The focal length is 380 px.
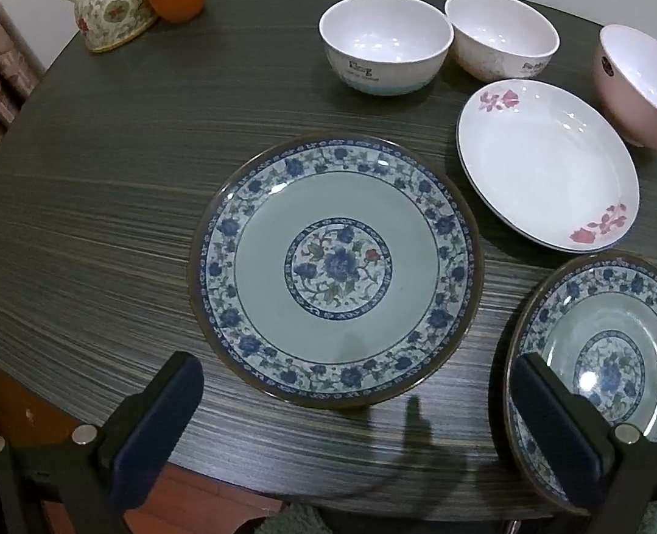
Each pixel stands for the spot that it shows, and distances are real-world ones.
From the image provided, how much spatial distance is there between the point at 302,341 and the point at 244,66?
0.905 feet

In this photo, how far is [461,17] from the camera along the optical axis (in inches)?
11.38

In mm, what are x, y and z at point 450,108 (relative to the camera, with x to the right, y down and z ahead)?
(105, -138, 295)

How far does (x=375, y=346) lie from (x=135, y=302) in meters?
0.179

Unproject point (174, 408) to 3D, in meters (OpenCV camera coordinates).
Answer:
(-0.040, 0.037, 0.087)

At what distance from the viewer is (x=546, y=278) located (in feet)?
0.709

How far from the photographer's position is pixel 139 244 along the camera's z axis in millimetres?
274

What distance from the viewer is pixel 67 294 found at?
0.266 meters

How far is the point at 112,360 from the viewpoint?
24.5 cm

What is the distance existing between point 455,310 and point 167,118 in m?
0.304

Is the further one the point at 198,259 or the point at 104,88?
the point at 104,88

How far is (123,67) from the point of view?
361 mm

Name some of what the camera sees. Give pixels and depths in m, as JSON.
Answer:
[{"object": "pink round bowl", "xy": [655, 87], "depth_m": 0.254}, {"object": "dark wood-grain table", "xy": [119, 163], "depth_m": 0.306}, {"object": "blue-and-white floral ceramic plate", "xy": [335, 270], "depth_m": 0.246}]

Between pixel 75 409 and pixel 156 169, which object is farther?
pixel 156 169

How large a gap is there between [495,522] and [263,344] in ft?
0.648

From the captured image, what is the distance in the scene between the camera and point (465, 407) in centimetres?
21.6

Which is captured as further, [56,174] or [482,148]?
[56,174]

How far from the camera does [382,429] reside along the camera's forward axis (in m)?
0.217
